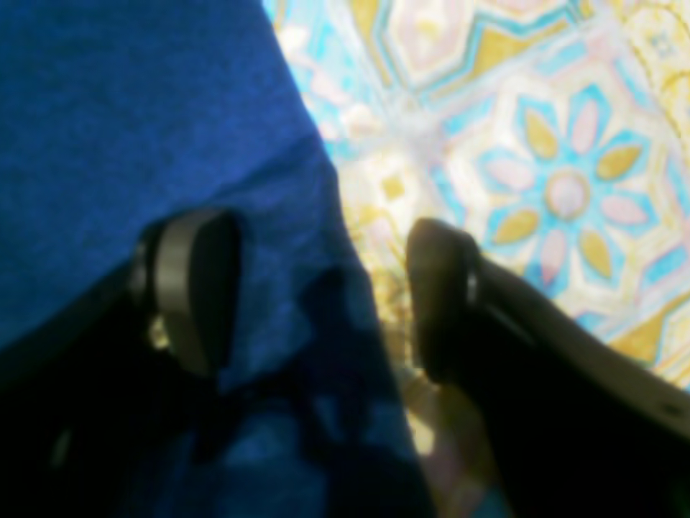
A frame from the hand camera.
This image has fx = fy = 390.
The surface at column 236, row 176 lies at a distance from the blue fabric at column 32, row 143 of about 57 millimetres.
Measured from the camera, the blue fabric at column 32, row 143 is 103 millimetres away.
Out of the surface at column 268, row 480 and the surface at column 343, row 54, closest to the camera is the surface at column 268, row 480.
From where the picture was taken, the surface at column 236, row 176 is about 116 millimetres away.
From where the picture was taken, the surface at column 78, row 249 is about 97 millimetres away.
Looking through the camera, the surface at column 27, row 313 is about 89 millimetres away.
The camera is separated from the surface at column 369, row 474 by 105 millimetres.
